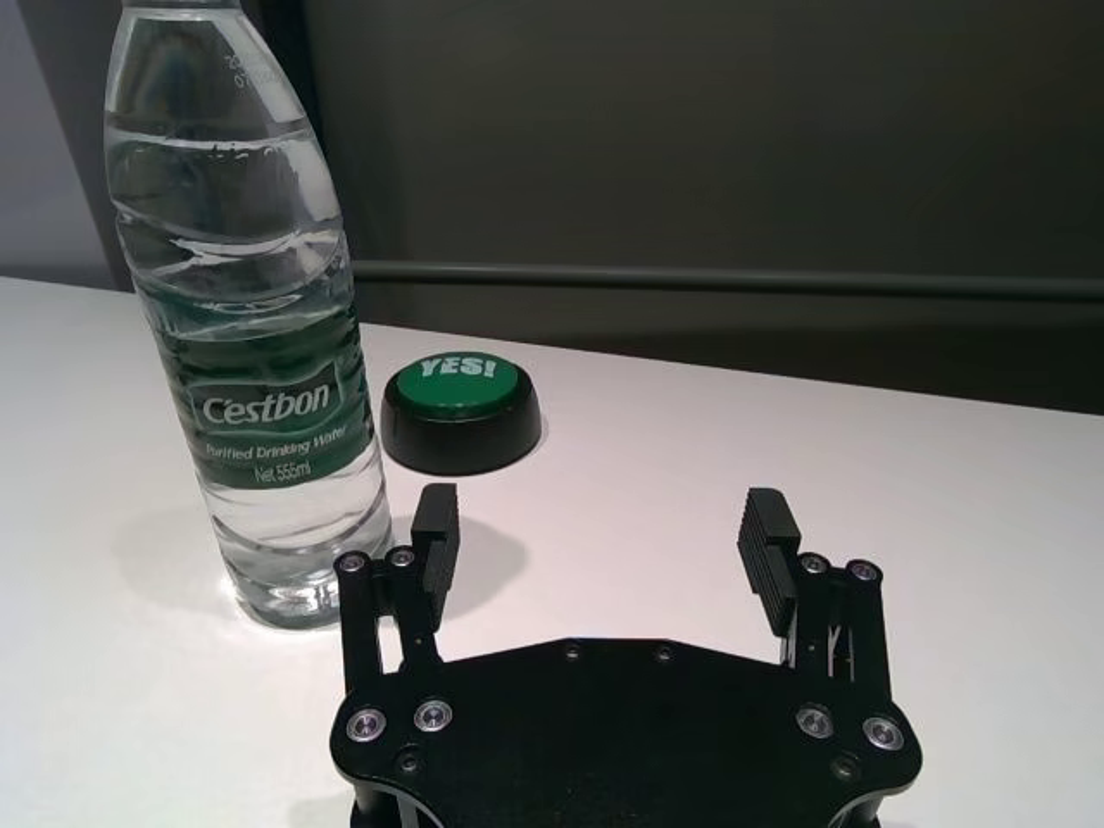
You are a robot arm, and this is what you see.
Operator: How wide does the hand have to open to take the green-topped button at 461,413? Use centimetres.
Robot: Something like 8.3 centimetres.
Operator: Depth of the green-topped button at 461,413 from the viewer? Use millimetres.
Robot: Depth: 337 millimetres.
